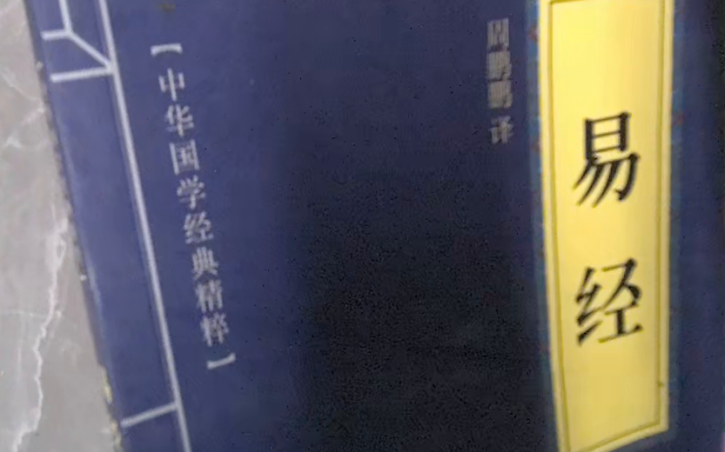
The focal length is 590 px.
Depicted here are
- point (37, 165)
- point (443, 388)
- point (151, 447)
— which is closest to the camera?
point (151, 447)

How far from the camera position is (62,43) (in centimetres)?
7.7

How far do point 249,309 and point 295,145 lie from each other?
26 millimetres

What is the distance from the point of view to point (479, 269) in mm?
120

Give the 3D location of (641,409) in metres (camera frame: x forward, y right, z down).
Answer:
(0.149, 0.060, 0.039)

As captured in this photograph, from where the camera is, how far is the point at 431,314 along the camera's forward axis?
0.114m

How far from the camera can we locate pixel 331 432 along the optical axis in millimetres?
103

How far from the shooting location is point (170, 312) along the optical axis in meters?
0.086

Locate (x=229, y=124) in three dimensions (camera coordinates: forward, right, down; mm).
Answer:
(90, -21, -15)

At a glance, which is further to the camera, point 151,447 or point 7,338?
point 7,338

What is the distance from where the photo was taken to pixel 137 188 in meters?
0.083

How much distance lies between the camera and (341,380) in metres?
0.103

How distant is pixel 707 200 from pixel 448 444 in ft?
0.266

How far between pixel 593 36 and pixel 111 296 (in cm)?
10.2

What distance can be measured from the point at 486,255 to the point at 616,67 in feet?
0.148

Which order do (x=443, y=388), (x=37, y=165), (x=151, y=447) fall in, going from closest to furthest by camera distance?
1. (x=151, y=447)
2. (x=443, y=388)
3. (x=37, y=165)

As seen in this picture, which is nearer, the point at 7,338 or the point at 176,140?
the point at 176,140

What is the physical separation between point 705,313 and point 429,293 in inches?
3.09

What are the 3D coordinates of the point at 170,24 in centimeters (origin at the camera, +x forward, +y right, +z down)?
(8.4, -2.9, -2.8)

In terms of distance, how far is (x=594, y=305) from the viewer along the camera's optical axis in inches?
5.43

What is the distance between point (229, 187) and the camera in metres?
0.091

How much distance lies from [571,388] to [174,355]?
0.287ft

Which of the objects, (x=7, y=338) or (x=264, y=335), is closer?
(x=264, y=335)
